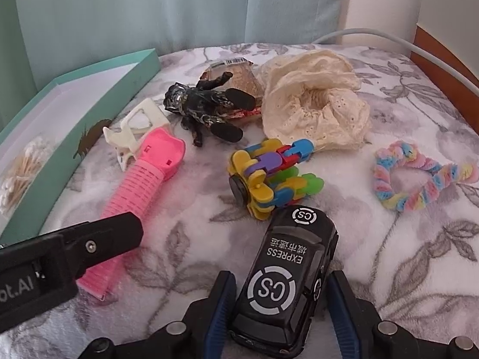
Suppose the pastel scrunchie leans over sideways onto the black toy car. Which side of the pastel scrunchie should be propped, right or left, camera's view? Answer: left
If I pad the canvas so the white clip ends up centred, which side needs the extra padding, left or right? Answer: left
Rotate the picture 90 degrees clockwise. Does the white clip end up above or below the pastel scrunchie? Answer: above
